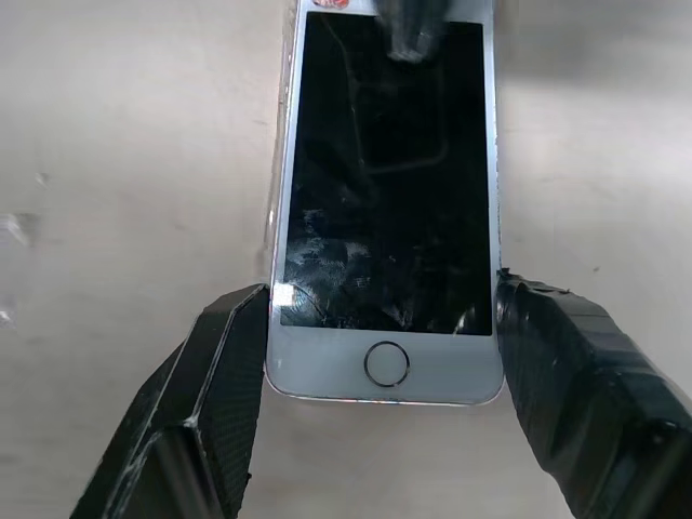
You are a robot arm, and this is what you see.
nearer to lens (pixel (x=260, y=25) / pixel (x=290, y=395))	pixel (x=290, y=395)
pixel (x=353, y=211) observed depth	102 millimeters
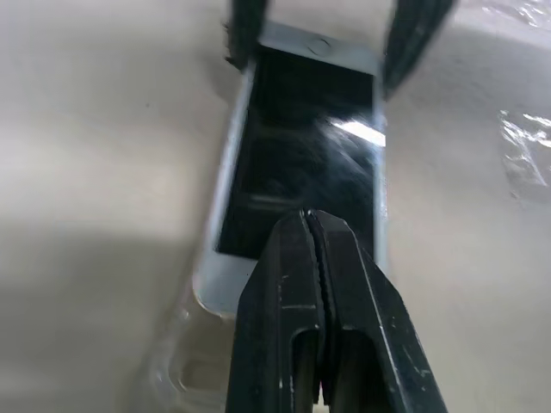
nearer to lens (pixel (x=228, y=270) / pixel (x=157, y=147))	pixel (x=228, y=270)
pixel (x=224, y=212) observed depth	103 millimeters
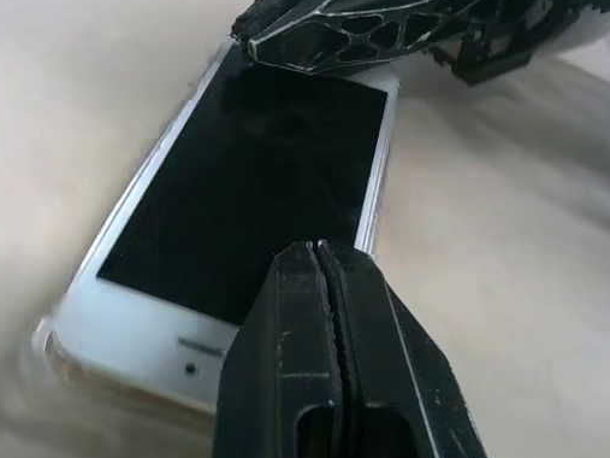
nearer to lens (pixel (x=432, y=121) / pixel (x=99, y=170))	pixel (x=99, y=170)
pixel (x=344, y=75) observed depth	149 millimeters
